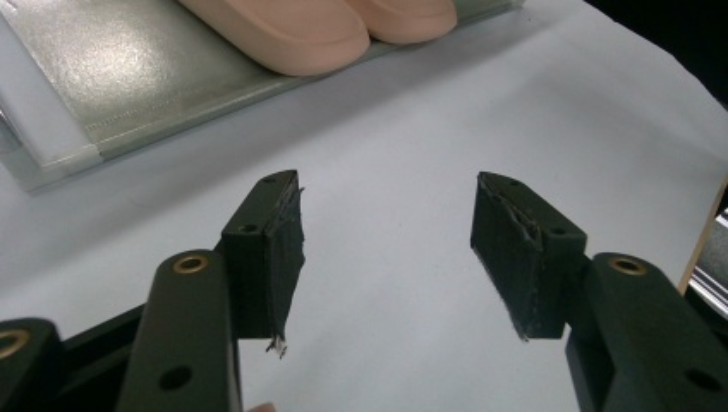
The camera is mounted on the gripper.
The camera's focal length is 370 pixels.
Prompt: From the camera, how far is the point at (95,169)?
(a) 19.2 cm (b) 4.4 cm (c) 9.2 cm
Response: (a) 19.2 cm

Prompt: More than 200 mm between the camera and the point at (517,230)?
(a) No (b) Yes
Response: (a) No

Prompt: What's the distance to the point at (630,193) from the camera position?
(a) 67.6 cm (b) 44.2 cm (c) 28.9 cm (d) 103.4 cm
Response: (c) 28.9 cm

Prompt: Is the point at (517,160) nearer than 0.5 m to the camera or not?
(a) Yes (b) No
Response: (a) Yes

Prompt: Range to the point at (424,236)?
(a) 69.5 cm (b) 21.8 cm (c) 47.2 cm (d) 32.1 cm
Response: (b) 21.8 cm

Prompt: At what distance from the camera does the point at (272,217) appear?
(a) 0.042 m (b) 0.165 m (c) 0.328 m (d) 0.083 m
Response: (d) 0.083 m

